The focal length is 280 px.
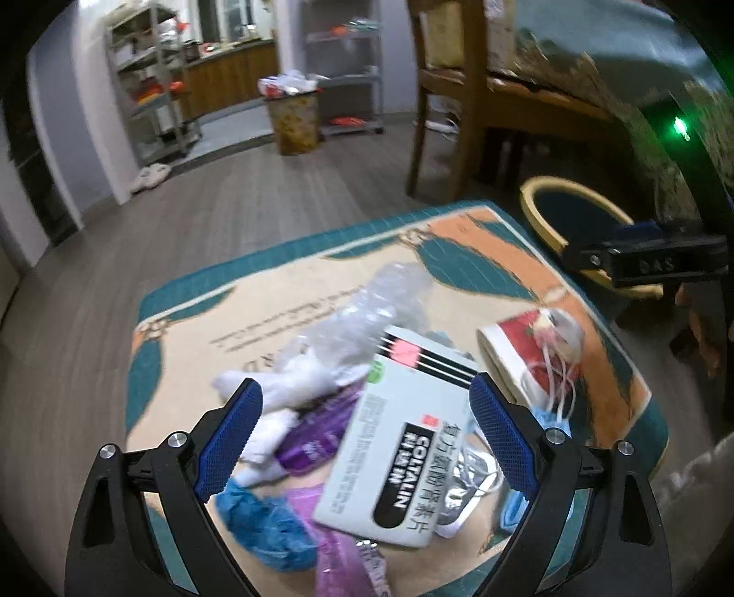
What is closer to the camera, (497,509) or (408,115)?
(497,509)

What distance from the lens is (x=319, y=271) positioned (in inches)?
11.60

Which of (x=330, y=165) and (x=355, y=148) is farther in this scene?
(x=355, y=148)

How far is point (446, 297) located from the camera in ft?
0.89

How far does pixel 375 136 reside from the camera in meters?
1.24

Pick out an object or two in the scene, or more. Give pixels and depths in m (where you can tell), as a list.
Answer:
- patterned mat [459, 248]: 0.311 m
- white medicine box [395, 455]: 0.141 m
- crumpled blue glove [264, 519]: 0.131 m
- crushed clear plastic bag [367, 308]
- purple wrapper [317, 436]: 0.164 m
- blue face mask [551, 421]: 0.151 m

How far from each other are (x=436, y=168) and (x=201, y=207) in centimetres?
90.4

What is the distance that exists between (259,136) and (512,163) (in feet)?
4.69

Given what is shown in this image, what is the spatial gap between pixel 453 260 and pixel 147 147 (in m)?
2.24

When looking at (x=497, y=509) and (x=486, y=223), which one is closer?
(x=497, y=509)

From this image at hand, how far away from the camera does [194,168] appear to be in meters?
1.21

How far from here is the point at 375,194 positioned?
2.760 ft

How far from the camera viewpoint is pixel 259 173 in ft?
3.35

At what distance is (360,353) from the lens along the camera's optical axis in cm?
21.0

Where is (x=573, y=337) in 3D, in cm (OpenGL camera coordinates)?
(16.9, -2.8, -18.7)

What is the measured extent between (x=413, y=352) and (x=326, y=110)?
144.3cm

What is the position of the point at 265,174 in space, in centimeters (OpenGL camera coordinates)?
(-41.5, 52.3, -100.7)

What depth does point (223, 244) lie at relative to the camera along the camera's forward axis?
2.367 ft
